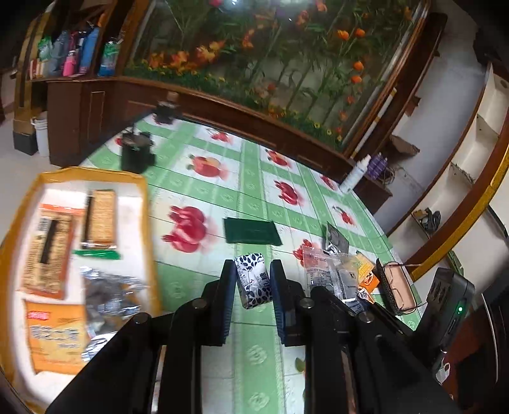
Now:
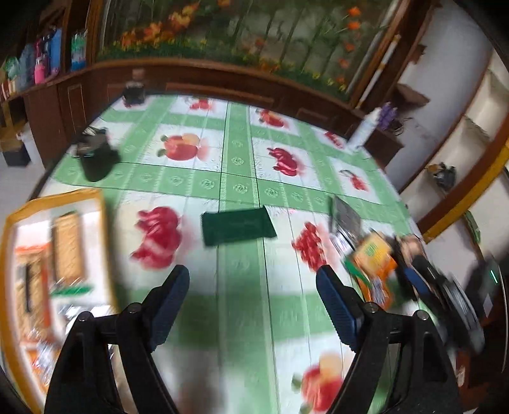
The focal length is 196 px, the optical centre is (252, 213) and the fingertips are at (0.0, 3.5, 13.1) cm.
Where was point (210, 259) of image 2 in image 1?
[229, 251]
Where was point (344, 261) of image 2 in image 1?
[334, 271]
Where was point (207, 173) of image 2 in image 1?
[227, 190]
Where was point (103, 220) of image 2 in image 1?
[144, 204]
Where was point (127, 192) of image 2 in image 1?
[160, 190]
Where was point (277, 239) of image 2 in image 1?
[281, 247]
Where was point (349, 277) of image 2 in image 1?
[338, 284]
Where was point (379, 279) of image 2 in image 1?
[363, 289]
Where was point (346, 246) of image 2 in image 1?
[336, 261]
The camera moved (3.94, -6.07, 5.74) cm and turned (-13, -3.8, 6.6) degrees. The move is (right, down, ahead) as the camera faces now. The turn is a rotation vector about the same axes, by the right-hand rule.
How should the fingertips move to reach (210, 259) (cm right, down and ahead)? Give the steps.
Match in image 1: (229, 251)
Lens distortion: small
With the camera's turn undone = (229, 251) rotated by (13, 3.8, -6.6) degrees = (244, 208)
Shift in y = 208 - 259 = -51 px
Pixels from centre = 208 - 213 = -5 px
Depth = (focal length * move down - pixels from centre * move ahead) / shift = (196 * (-6.07) - (-5) * 5.74) / (-51) = (-1189.72 - (-28.7)) / (-51) = -1161.02 / (-51) = 22.8 cm
Right of the camera ~ -5.1 cm
Down from the camera ~ 5.4 cm
Offset = (right, down, depth) - fingertips = (-5.1, 5.4, 22.8) - (0.0, 3.5, 13.1) = (-5.1, 1.9, 9.7) cm
Would the fingertips close on that exact spot? no
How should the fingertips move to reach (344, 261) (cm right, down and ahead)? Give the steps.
Match in image 1: (334, 271)
Lens distortion: noticeable, but triangulation still works here
With the camera's turn undone = (334, 271) rotated by (13, 3.8, -6.6) degrees = (350, 216)
Shift in y = 216 - 261 = -45 px
Pixels from centre = 216 - 213 = 3 px
Depth = (focal length * move down - pixels from centre * move ahead) / shift = (196 * (-6.07) - 3 * 5.74) / (-45) = (-1189.72 - 17.22) / (-45) = -1206.94 / (-45) = 26.8 cm
Right of the camera ~ 13.9 cm
Down from the camera ~ 7.2 cm
Offset = (right, down, depth) - fingertips = (13.9, 7.2, 26.8) - (0.0, 3.5, 13.1) = (13.9, 3.7, 13.7) cm
Would the fingertips close on that exact spot? no
